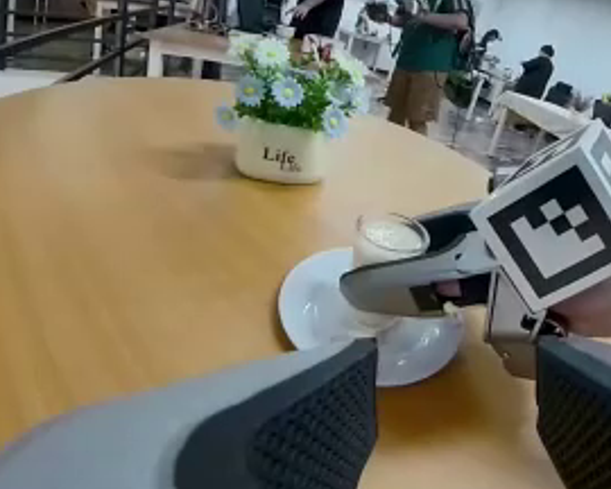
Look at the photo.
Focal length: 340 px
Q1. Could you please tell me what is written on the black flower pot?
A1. The flower pot is actually white or cream rather than black, and it has the word "Life" on it.

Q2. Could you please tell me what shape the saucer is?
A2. The saucer is round.

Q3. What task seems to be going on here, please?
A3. Handling a small glass on a saucer with a gripper.

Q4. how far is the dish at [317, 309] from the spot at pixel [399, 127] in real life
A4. 0.643 m or so.

